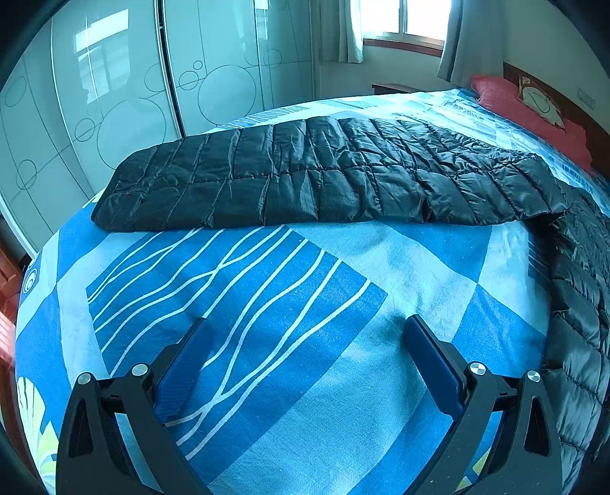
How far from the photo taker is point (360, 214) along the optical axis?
0.14m

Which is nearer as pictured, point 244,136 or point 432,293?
point 432,293

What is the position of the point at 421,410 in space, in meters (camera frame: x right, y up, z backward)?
(0.048, -0.067, -0.074)

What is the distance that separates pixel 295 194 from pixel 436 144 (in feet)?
0.56

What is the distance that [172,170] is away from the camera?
0.18 meters

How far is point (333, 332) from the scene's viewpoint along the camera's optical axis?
0.10 meters

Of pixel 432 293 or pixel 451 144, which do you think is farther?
pixel 451 144

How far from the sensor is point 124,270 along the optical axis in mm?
123

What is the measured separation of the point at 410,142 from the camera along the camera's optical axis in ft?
0.65

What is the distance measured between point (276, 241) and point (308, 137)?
12.8cm

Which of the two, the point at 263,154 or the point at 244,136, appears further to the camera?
the point at 244,136

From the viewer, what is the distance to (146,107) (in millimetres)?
1001

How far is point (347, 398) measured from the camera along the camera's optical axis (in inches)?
3.19

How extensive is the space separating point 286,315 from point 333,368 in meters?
0.03

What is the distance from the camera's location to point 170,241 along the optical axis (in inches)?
5.52

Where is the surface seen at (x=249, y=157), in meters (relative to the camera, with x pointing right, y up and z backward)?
(-0.051, 0.085, -0.187)

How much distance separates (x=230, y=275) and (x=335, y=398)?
0.08 meters
